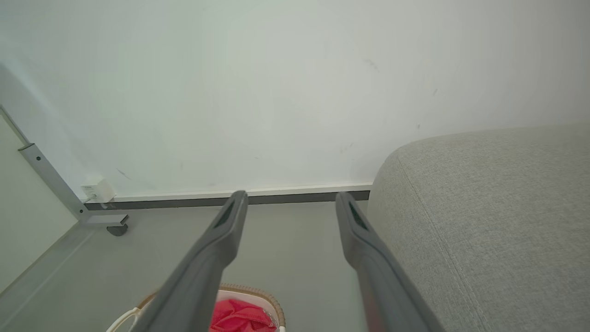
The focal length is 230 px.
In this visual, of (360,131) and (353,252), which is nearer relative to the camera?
(353,252)

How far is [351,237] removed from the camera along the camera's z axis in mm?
85

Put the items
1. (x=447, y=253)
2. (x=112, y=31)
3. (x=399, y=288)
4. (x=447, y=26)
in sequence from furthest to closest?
(x=112, y=31)
(x=447, y=26)
(x=447, y=253)
(x=399, y=288)

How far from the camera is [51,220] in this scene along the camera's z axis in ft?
2.334

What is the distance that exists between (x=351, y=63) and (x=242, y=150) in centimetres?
40.2

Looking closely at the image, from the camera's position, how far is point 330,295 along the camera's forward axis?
0.540 metres

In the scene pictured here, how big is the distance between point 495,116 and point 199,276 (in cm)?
77.9

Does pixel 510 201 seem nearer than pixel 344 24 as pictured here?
Yes

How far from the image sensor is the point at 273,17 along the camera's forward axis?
1.670 feet

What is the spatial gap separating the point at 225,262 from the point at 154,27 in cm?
70.4

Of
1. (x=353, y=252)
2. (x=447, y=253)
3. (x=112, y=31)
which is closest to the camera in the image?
(x=353, y=252)

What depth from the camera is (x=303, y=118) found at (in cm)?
64.2

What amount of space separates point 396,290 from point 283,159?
679 mm

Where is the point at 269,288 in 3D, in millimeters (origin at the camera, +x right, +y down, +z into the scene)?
(-63, 267, 573)

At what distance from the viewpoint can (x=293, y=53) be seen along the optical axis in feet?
1.798

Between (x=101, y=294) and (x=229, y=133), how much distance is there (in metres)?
0.603

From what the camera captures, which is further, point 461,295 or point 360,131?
point 360,131

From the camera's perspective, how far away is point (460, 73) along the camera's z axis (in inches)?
20.68

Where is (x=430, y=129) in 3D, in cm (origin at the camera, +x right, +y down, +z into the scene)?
(37.5, -15.0, 61.4)

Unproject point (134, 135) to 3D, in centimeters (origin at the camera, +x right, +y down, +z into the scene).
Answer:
(-53.2, -16.2, 74.2)

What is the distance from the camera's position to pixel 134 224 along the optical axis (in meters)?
0.870

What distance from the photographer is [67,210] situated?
761mm

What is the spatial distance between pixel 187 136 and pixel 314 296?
0.603 m
